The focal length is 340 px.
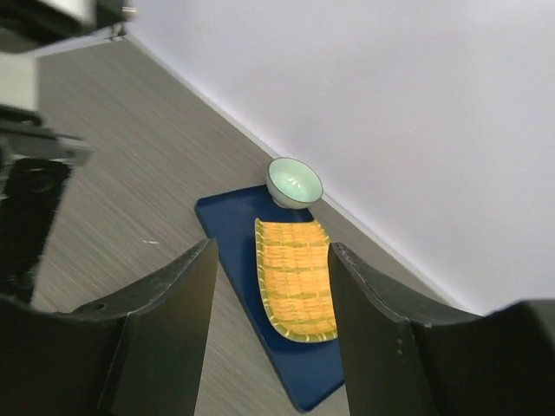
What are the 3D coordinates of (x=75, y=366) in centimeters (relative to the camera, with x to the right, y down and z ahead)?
(-3.0, 2.4, 5.0)

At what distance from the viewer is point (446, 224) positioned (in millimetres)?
644

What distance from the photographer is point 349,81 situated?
0.601 meters

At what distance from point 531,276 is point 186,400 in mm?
707

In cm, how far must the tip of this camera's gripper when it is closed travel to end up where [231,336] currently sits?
37.1

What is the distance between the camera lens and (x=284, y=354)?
0.490m

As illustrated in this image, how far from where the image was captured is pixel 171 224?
53.9 cm

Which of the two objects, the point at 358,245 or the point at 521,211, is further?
the point at 358,245

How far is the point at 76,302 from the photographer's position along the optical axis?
422 millimetres

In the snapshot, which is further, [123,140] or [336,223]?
[336,223]

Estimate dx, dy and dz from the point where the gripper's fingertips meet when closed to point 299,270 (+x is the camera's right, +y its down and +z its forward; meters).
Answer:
(0.038, 0.089, 0.425)

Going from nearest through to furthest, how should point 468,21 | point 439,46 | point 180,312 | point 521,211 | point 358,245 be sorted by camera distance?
point 180,312 → point 468,21 → point 439,46 → point 521,211 → point 358,245

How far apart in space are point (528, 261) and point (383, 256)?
0.818 ft

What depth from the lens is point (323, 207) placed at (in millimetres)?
708

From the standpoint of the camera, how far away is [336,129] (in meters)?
0.663

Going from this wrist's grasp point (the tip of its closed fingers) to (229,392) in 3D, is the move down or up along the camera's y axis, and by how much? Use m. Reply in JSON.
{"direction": "down", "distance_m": 0.219}

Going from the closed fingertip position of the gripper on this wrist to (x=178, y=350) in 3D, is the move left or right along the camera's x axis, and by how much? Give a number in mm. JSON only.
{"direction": "left", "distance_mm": 24}

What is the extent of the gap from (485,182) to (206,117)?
54.6cm

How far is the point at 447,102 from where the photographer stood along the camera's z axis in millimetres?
536

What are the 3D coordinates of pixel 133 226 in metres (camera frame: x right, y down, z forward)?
(-0.221, 0.029, 0.512)

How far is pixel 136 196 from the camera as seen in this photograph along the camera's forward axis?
545mm

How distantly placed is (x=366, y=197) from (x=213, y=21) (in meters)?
0.472

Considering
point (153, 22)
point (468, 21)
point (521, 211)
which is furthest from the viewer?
point (153, 22)

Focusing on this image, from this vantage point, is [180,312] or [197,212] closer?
[180,312]

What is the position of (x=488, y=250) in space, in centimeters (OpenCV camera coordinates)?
(39.1, 8.1, 62.7)

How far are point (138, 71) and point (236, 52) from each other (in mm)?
218

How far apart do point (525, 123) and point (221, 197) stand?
490mm
